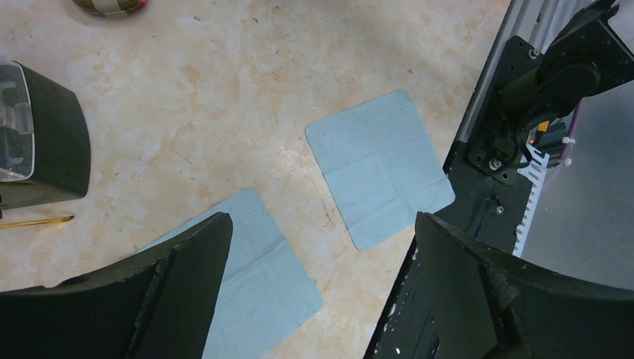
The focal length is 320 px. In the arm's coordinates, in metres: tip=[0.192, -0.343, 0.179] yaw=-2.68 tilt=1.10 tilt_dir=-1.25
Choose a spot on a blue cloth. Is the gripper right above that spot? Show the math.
Blue cloth: at (254, 269)
Where the gripper would land: (275, 235)
Error right in the picture ≈ -0.018 m
Error up in the picture ≈ -0.031 m
Picture right, in the arm's axes = (cos(yaw), sin(yaw)) = (cos(-2.68), sin(-2.68)) = (-0.895, -0.445)
Picture up, in the arm's axes = (-sin(yaw), cos(yaw)) = (0.445, -0.895)
Move = error right * picture right + error up * picture up = -0.018 * (-0.895, -0.445) + (-0.031) * (0.445, -0.895) = (0.002, 0.036) m
Goal = tip + move = (0.192, -0.343) + (0.002, 0.036) = (0.194, -0.307) m
Distance to move = sqrt(0.002^2 + 0.036^2) = 0.036 m
Lined up (within 0.02 m)? 0.036 >= 0.02, so no
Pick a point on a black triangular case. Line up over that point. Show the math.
Black triangular case: at (52, 143)
Where the gripper would land: (275, 235)
Error right in the picture ≈ -0.165 m
Error up in the picture ≈ 0.057 m
Picture right, in the arm's axes = (cos(yaw), sin(yaw)) = (cos(-2.68), sin(-2.68)) = (-0.895, -0.445)
Picture up, in the arm's axes = (-sin(yaw), cos(yaw)) = (0.445, -0.895)
Move = error right * picture right + error up * picture up = -0.165 * (-0.895, -0.445) + 0.057 * (0.445, -0.895) = (0.173, 0.022) m
Goal = tip + move = (0.192, -0.343) + (0.173, 0.022) = (0.365, -0.321) m
Distance to move = sqrt(0.173^2 + 0.022^2) = 0.174 m
Already lined up (within 0.02 m)? 0.174 >= 0.02, so no
